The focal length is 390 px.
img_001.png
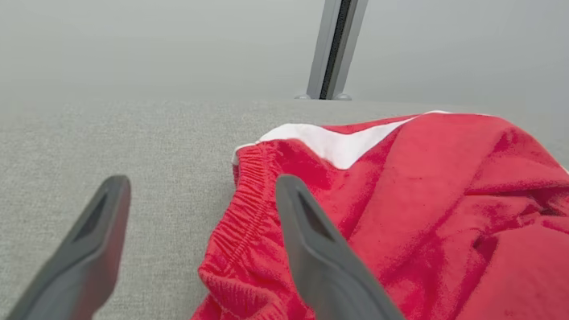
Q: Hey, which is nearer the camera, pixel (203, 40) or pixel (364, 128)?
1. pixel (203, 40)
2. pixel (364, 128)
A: 2
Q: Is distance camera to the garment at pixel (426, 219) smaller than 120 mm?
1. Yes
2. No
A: 2
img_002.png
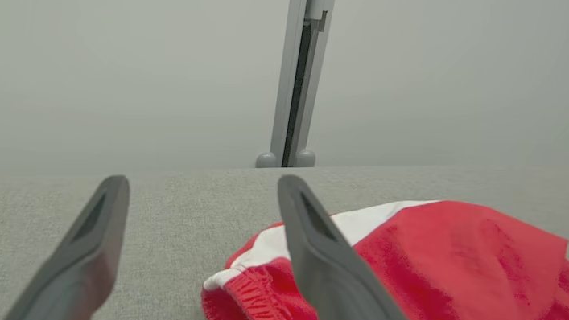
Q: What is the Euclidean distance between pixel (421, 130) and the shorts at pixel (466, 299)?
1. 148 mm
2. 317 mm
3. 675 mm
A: 3
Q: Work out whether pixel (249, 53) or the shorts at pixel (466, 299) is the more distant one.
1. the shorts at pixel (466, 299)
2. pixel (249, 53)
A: 2
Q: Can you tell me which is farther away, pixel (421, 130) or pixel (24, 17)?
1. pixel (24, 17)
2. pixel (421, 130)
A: 2
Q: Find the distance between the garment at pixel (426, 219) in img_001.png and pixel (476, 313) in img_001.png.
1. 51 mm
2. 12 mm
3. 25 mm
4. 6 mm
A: 1
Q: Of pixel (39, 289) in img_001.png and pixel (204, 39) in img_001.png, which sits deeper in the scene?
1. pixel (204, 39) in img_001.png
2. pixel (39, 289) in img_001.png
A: 1
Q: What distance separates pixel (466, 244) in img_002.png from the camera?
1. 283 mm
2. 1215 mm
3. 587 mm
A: 1
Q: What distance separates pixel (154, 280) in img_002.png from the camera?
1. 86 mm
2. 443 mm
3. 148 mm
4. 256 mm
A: 4
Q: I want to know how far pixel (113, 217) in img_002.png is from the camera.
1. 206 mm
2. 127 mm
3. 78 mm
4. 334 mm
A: 3
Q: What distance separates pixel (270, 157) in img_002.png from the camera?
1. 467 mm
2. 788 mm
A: 2
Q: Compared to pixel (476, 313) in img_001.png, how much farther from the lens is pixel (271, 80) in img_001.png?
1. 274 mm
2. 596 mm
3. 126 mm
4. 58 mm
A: 2
